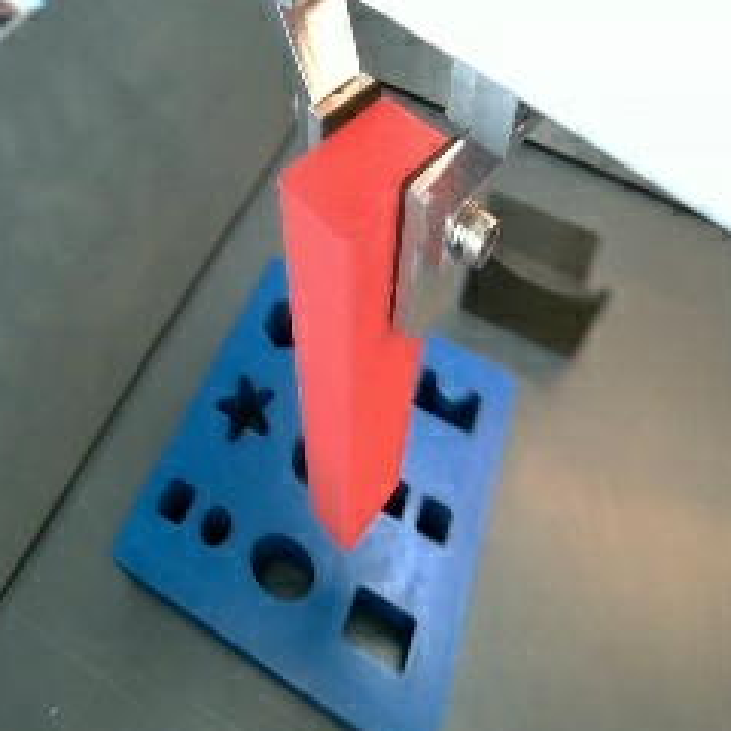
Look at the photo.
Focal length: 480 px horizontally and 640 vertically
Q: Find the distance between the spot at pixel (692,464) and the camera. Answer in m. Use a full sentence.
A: From the viewpoint of this photo, the spot at pixel (692,464) is 0.428 metres away.
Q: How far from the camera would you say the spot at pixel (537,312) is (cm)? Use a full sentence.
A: The spot at pixel (537,312) has a depth from the camera of 44.8 centimetres.
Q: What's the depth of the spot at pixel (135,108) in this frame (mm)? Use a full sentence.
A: The depth of the spot at pixel (135,108) is 426 millimetres.
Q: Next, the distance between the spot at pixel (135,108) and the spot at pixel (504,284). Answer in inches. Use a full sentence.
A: Measured point to point, the spot at pixel (135,108) and the spot at pixel (504,284) are 14.2 inches apart.
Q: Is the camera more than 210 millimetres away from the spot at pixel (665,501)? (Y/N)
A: Y
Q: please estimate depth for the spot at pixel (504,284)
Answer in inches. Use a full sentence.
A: Relative to the camera, the spot at pixel (504,284) sits at a depth of 17.5 inches.
